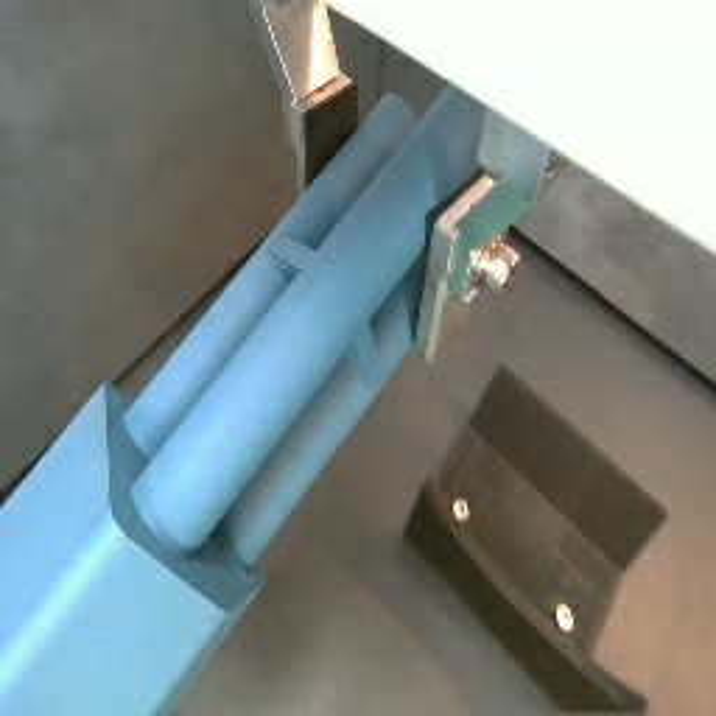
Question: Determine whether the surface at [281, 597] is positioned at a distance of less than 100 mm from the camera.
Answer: no

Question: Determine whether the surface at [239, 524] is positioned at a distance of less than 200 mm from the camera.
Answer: yes

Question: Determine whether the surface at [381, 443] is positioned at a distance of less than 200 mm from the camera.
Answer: no

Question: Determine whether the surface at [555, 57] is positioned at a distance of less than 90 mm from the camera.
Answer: yes

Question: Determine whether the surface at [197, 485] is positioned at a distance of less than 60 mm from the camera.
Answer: no

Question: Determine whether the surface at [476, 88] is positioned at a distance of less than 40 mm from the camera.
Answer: no

